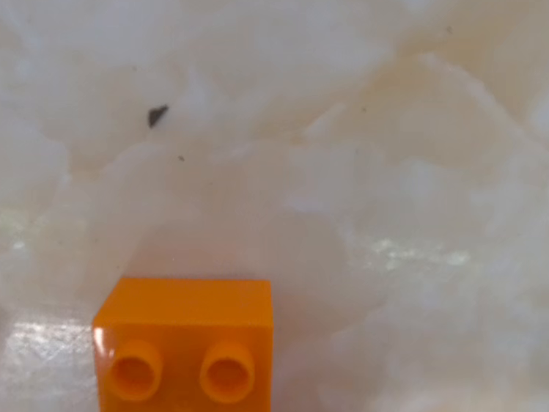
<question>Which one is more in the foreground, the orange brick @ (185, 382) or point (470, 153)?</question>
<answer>the orange brick @ (185, 382)</answer>
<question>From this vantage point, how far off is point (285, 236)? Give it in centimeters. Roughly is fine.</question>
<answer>approximately 10 centimeters</answer>
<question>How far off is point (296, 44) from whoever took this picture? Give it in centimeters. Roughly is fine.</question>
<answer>approximately 9 centimeters</answer>
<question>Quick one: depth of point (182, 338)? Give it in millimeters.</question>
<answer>approximately 81 millimeters</answer>
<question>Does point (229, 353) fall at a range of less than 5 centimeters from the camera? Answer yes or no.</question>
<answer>no</answer>
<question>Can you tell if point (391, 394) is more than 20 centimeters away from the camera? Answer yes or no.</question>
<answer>no</answer>
